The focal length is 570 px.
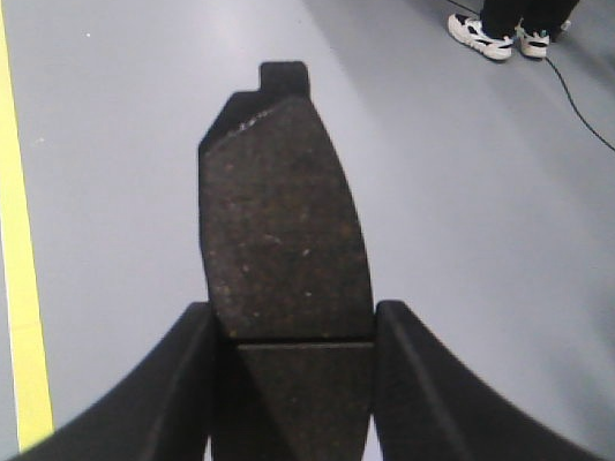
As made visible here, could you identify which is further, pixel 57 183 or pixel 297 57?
pixel 297 57

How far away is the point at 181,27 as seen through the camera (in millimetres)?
1775

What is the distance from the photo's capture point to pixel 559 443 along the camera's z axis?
79mm

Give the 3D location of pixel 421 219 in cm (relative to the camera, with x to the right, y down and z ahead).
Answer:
(29.9, -2.9, 149.3)

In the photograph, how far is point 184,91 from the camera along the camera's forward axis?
158.9cm

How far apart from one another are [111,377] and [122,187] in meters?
0.468

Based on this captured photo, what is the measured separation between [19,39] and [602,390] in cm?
174.9

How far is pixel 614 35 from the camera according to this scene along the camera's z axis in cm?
233.2

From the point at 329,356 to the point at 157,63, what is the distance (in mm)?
1664

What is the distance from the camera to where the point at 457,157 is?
5.482ft

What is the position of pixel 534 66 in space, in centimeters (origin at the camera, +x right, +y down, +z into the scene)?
(82.8, -60.1, 206.6)

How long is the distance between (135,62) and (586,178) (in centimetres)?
138.7

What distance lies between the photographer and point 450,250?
4.753 ft

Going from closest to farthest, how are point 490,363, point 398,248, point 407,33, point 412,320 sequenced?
point 412,320
point 490,363
point 398,248
point 407,33

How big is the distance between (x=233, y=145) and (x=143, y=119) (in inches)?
57.66

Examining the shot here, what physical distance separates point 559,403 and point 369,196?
2.105 ft

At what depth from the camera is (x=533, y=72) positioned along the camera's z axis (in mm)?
2036

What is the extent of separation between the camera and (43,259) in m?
1.192

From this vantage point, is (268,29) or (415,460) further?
(268,29)

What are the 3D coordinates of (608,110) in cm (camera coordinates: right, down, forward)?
(104.6, -42.1, 198.5)

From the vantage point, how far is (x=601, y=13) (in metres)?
2.440

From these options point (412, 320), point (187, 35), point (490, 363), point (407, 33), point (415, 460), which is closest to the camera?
point (415, 460)

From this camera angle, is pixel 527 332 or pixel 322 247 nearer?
pixel 322 247
